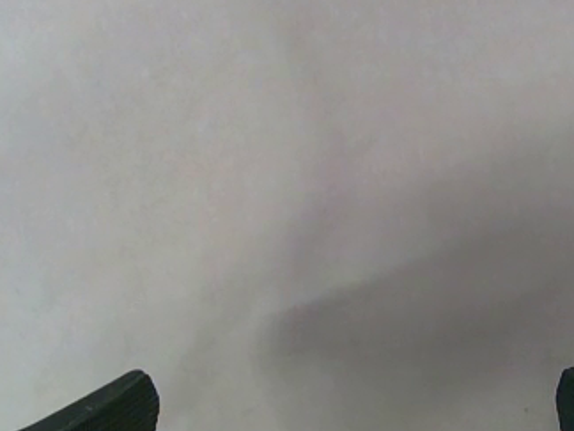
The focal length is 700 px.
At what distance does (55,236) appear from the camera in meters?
0.204

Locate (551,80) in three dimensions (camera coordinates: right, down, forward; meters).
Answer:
(0.059, -0.030, 0.153)

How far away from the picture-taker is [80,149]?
0.648 ft

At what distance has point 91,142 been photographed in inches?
7.73

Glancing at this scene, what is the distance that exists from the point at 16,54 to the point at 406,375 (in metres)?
0.134

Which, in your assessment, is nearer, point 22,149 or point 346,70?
point 346,70

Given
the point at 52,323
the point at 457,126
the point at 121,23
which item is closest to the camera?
the point at 457,126

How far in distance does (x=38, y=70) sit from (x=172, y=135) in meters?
0.042

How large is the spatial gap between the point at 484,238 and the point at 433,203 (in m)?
0.015

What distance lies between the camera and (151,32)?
186 mm

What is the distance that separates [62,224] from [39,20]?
5.3cm

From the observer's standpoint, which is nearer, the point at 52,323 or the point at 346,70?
the point at 346,70

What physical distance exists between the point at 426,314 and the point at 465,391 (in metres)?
0.022

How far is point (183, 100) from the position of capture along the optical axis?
0.607 ft

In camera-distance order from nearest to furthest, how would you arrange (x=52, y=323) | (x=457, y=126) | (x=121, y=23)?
(x=457, y=126) < (x=121, y=23) < (x=52, y=323)

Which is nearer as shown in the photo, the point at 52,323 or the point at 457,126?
the point at 457,126

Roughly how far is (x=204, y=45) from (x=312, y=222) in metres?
0.051

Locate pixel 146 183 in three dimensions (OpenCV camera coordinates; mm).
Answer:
(-37, -8, 192)

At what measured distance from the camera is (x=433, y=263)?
16.7 centimetres

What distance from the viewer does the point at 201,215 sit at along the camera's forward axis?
0.615 ft

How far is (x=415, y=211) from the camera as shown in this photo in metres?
0.167

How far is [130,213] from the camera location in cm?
19.5

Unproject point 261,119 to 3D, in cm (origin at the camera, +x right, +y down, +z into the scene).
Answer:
(-0.6, -2.3, 17.8)
